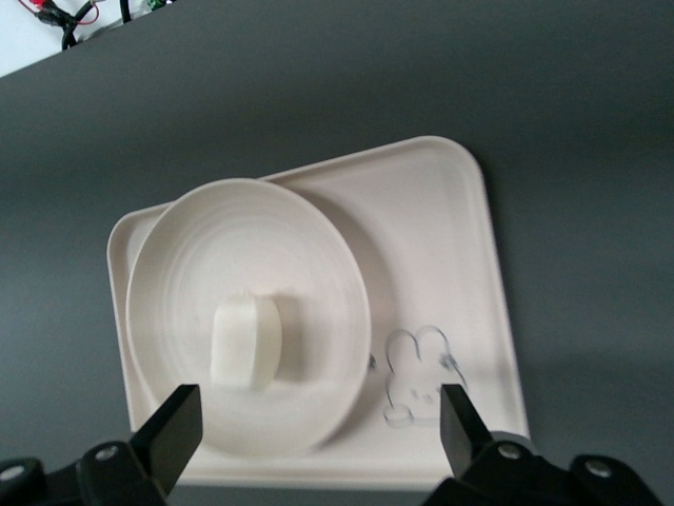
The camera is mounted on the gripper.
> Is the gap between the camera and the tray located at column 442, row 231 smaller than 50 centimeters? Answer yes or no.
yes
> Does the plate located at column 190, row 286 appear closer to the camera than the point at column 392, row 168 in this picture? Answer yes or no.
no
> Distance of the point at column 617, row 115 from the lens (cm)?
23.2 centimeters
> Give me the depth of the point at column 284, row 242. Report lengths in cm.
29.9 centimeters
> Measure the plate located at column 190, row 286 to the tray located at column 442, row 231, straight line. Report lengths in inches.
7.8 inches
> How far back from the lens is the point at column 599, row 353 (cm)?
23.6 centimeters
